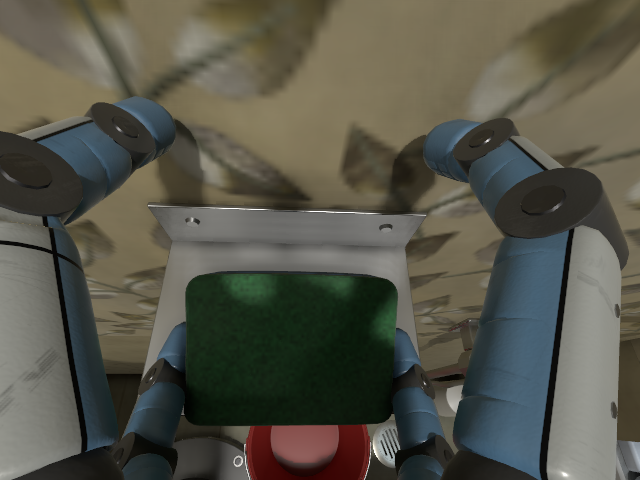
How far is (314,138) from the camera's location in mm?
133

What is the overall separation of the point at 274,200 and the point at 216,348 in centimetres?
7.7

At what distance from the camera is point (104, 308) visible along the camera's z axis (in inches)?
14.02

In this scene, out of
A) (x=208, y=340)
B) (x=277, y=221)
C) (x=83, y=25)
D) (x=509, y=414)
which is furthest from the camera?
(x=277, y=221)

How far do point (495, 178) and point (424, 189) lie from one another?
91mm

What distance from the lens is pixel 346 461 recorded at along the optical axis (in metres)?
0.856

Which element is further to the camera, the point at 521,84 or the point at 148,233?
the point at 148,233

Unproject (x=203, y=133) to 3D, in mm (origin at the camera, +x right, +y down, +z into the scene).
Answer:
(-46, -42, 130)

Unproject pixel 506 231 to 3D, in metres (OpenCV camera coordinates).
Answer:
(0.035, -0.002, 0.063)

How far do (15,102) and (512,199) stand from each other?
160mm

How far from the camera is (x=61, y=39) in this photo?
97mm

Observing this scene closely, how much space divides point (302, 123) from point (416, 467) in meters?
0.128

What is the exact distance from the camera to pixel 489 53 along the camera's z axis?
0.333ft

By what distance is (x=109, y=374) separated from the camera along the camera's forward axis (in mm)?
1018

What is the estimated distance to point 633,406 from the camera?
0.540 metres

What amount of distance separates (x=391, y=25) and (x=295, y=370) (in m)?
0.131

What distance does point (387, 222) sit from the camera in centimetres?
18.8

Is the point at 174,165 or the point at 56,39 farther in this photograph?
the point at 174,165

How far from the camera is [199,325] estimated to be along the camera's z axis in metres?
0.142

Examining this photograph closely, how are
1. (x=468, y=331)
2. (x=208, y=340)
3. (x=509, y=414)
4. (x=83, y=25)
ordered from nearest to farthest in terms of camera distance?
(x=509, y=414)
(x=83, y=25)
(x=208, y=340)
(x=468, y=331)

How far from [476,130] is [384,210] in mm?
90

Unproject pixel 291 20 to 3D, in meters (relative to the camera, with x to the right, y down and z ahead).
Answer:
(-0.008, -0.061, 0.092)

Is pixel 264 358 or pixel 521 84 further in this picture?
pixel 264 358
